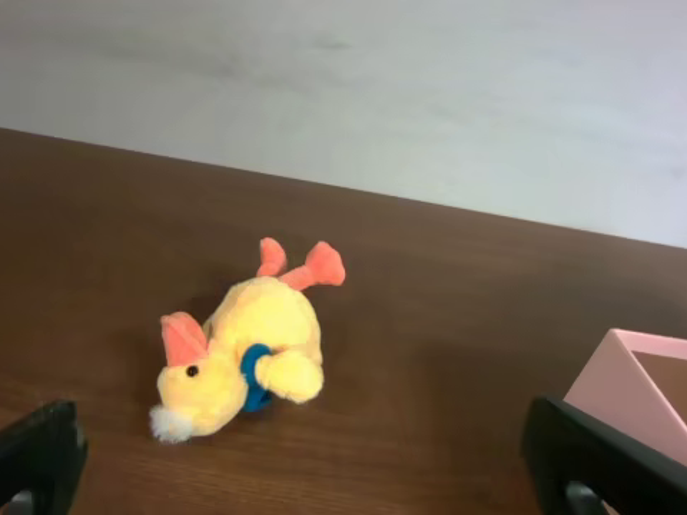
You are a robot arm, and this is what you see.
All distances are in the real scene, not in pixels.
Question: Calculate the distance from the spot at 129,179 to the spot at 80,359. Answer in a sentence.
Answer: That's roughly 29.5 cm.

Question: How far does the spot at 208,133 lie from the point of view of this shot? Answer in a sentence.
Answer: I'd say 59.7 cm.

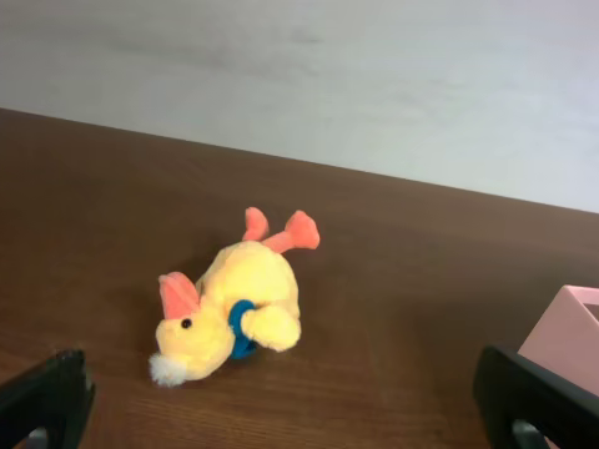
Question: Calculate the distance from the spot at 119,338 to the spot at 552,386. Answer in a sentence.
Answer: That's roughly 28.0 cm.

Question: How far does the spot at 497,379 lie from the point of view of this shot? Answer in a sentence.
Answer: I'd say 8.8 cm.

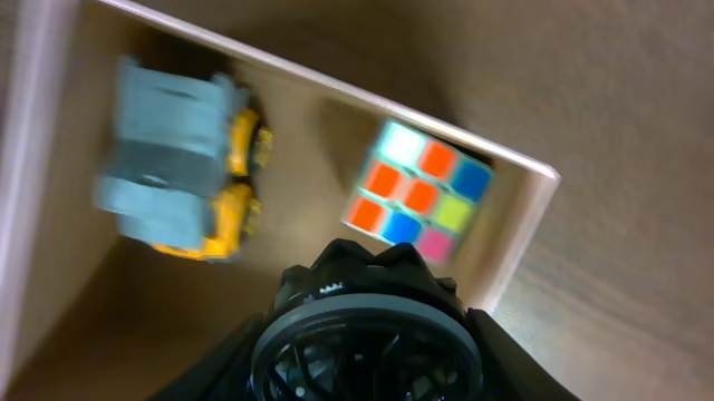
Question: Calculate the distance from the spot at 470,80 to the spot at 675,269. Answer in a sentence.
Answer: That's roughly 20.0 cm.

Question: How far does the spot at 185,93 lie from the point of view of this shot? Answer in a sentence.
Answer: I'd say 15.8 cm.

